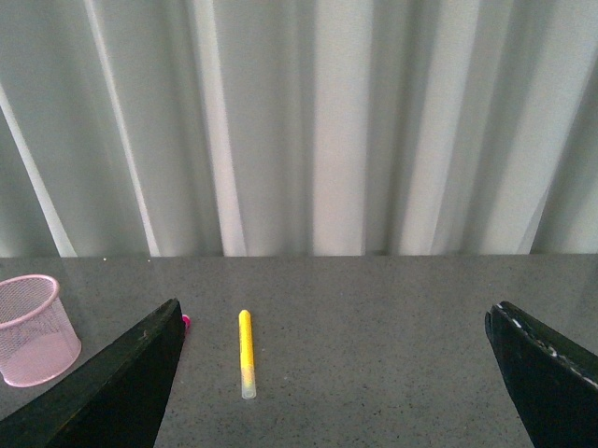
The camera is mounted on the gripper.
[request] How much do the fingers need to go left or right to get in line with the yellow pen?
[reply] 2.7 inches to the left
[request] How deep is the yellow pen relative to the fingertips, in the gripper's pointing direction?
[reply] 8.4 inches
